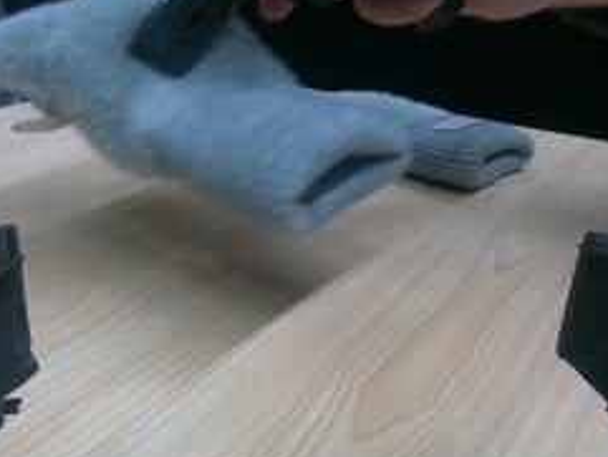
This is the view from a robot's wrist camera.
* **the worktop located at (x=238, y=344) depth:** 0.208 m
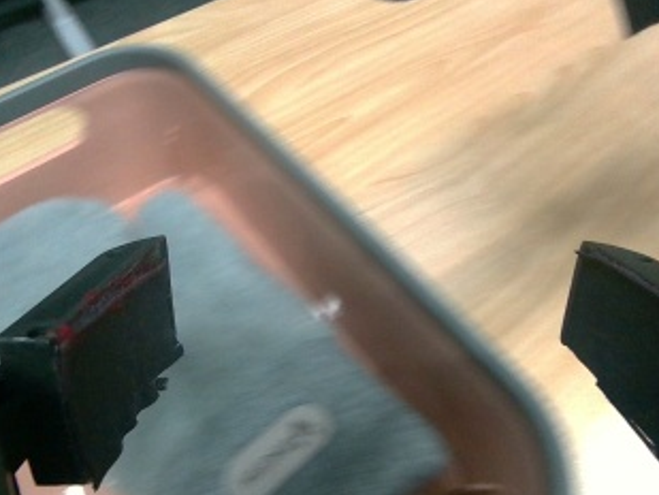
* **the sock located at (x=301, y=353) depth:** 0.167 m
